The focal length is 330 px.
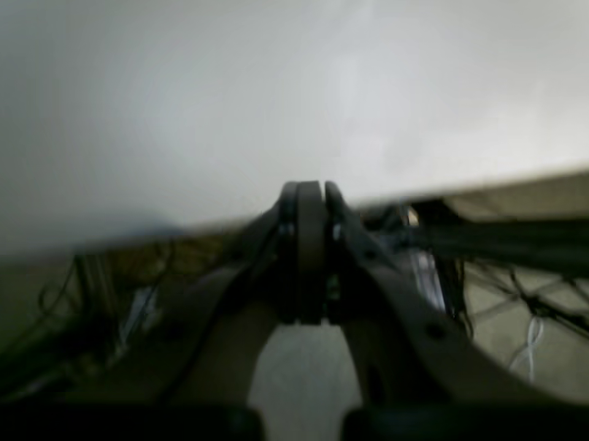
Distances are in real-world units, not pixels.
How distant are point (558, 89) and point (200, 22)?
198mm

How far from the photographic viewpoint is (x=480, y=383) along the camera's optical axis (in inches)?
2.01

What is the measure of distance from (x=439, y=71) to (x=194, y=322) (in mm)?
180

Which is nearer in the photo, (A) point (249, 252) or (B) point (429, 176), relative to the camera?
(A) point (249, 252)

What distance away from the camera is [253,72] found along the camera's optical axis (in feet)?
0.583

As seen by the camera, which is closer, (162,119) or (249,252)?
(249,252)

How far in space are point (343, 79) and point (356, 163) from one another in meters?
0.045

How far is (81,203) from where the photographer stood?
18.0 centimetres

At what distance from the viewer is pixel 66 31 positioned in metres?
0.178

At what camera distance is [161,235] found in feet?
0.590

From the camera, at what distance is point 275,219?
9.9 cm

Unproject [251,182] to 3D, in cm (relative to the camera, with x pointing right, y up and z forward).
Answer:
(-2.3, 2.0, 18.0)

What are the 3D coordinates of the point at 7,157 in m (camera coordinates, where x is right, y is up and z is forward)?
(-0.150, 0.033, 0.179)

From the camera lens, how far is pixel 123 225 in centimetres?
18.0

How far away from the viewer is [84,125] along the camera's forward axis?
0.586 feet

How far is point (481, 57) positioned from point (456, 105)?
0.029m

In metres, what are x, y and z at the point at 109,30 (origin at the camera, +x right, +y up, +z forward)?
(-0.096, 0.099, 0.178)

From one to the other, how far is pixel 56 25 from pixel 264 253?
0.603ft

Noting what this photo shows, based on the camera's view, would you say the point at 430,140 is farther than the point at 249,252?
Yes

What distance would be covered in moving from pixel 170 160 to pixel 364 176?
4.06 inches

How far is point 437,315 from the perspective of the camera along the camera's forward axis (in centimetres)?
6.7
